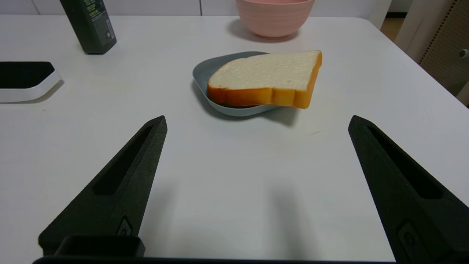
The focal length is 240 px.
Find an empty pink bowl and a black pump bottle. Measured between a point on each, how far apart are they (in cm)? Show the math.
Empty pink bowl: at (274, 16), depth ≈ 40.6 cm
Black pump bottle: at (89, 25), depth ≈ 38.1 cm
Difference across the image ≈ 30.5 cm
Depth difference = 40.6 - 38.1 = 2.5 cm
Straight-line distance = sqrt(difference across the image^2 + depth difference^2) = sqrt(30.5^2 + 2.5^2) = 30.6 cm
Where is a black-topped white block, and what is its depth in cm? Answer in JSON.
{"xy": [25, 78], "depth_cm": 30.7}
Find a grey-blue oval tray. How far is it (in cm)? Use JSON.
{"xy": [205, 69], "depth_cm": 33.4}
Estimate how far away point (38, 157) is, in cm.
24.4
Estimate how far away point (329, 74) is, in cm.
36.6
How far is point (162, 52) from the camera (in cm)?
42.6
